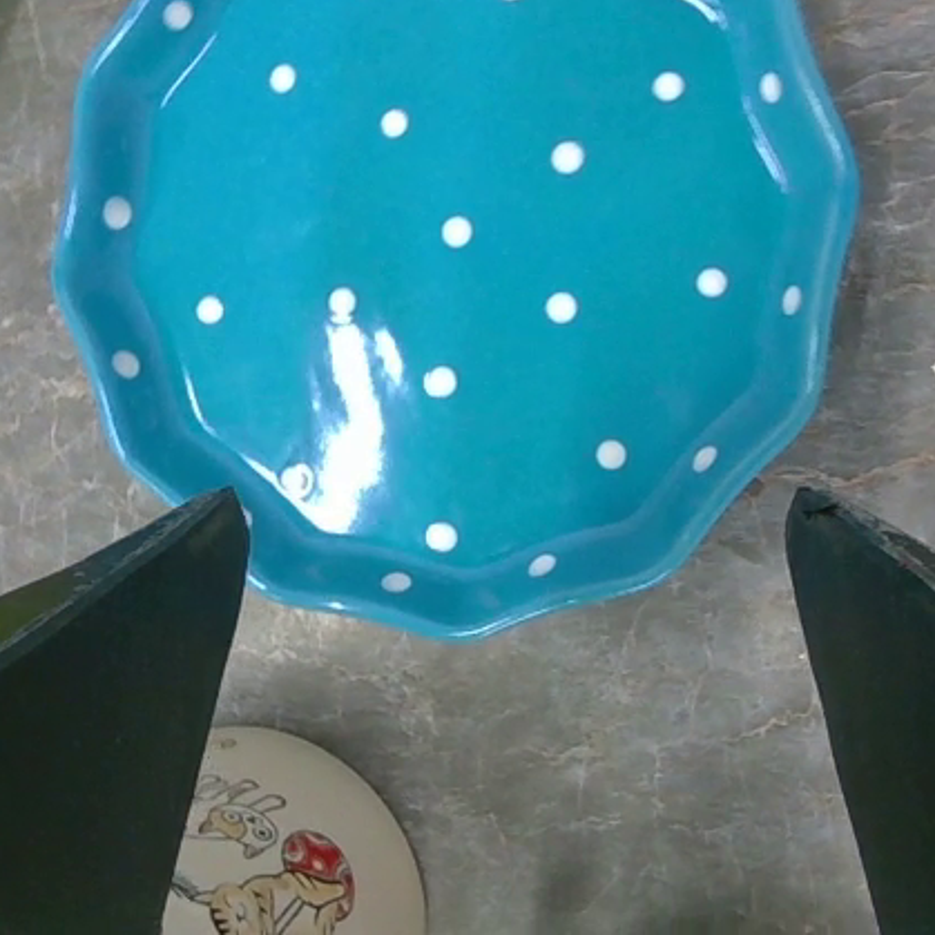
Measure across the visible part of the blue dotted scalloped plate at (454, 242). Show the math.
Real span ≈ 19.5 cm
Edges: (56, 251), (844, 251)
Span in pixels = 844 − 56 = 788 px
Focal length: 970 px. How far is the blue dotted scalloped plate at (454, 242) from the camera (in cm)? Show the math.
Distance from the camera = focal length × real span / span in pixels = 970 × 19.5 / 788 = 24.0 cm
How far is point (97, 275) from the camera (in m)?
0.252
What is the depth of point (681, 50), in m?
0.231
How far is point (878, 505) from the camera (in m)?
0.237
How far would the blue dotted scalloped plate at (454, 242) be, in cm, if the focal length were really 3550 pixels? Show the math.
Distance from the camera = focal length × real span / span in pixels = 3550 × 19.5 / 788 = 87.8 cm
